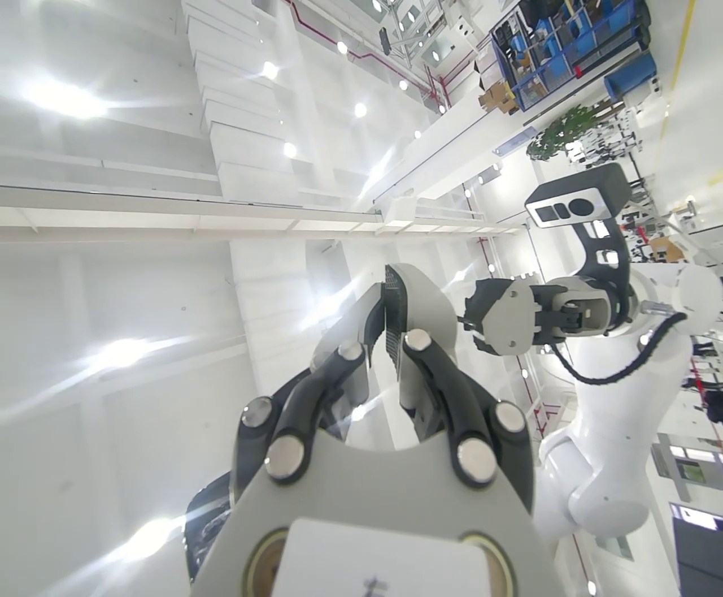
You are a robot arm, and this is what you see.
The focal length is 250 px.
estimated depth of point column 615, row 25	3.20 m
depth to point column 186, row 413	3.67 m
depth to point column 178, row 364	3.69 m
point column 317, row 431 depth (from camera)	0.07 m
